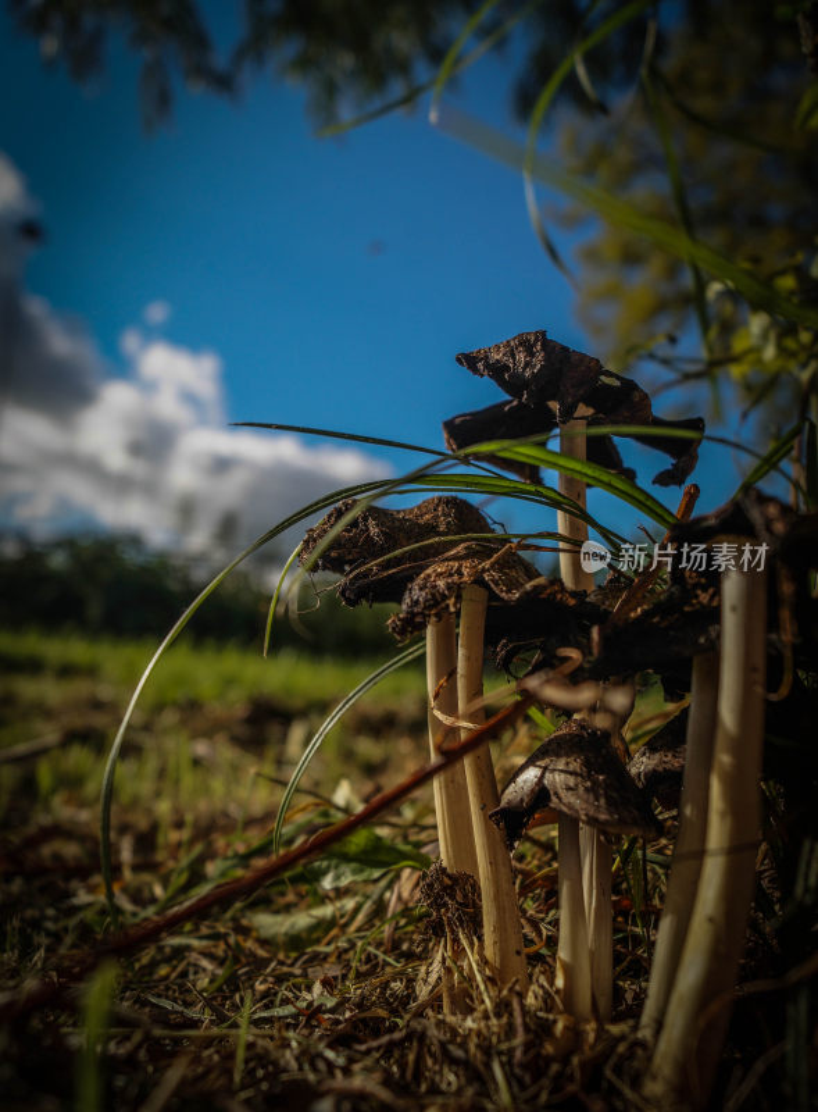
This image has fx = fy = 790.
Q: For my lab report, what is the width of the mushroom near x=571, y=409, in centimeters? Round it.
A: 5 centimeters
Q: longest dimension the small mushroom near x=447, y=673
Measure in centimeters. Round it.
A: 10 centimeters
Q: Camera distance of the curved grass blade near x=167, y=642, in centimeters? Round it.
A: 15 centimeters
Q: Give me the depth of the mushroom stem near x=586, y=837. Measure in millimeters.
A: 150 millimeters
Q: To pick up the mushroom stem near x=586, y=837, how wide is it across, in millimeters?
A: 7 millimeters
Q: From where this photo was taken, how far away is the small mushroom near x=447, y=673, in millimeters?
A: 164 millimeters
